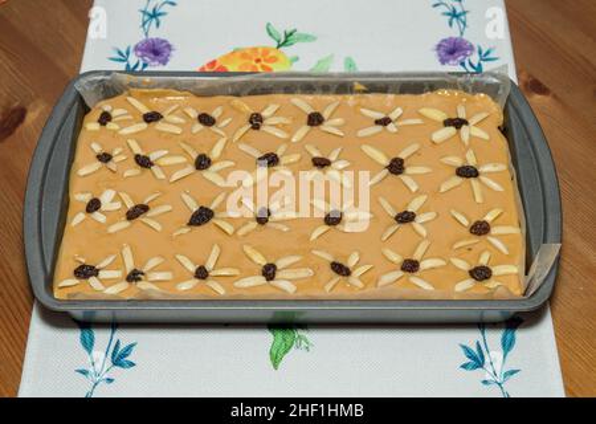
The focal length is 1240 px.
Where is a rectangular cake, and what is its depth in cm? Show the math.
Pixel: (293, 198)
Edge pixels: (70, 202), (515, 198)
Size in the image = √((515 − 70)² + (202 − 198)²) = 445 px
True size ≈ 33.8 cm
Distance from the camera = focal length × true size ÷ size in the image = 1240 × 33.8 ÷ 445 = 94.2 cm
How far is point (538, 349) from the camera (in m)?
0.90
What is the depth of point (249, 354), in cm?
89.9
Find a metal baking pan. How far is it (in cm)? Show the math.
Pixel: (282, 310)
Edge pixels: (24, 219), (560, 219)
Size in the image = 560 − 24 = 536 px
True size ≈ 39.0 cm
Distance from the camera = focal length × true size ÷ size in the image = 1240 × 39.0 ÷ 536 = 90.2 cm
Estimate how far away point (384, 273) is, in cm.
90.5
